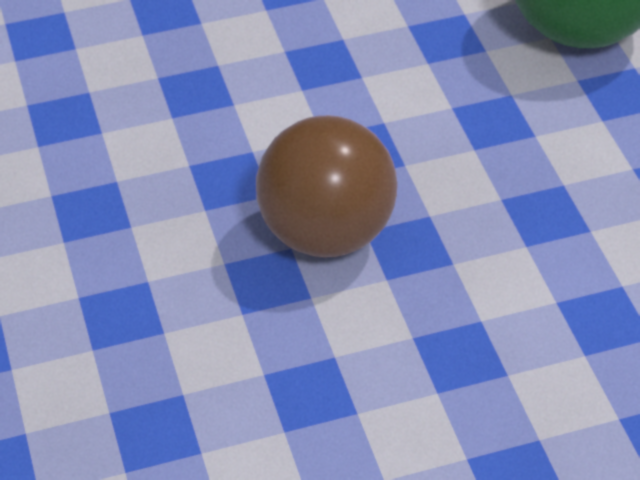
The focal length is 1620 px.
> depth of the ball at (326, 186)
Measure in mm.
435 millimetres
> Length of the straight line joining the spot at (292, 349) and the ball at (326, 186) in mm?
45 millimetres
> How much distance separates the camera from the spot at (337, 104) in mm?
508 millimetres
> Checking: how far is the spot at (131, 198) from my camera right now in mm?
481 millimetres
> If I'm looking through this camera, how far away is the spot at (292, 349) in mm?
441 millimetres
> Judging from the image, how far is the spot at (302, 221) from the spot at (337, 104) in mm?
79 millimetres
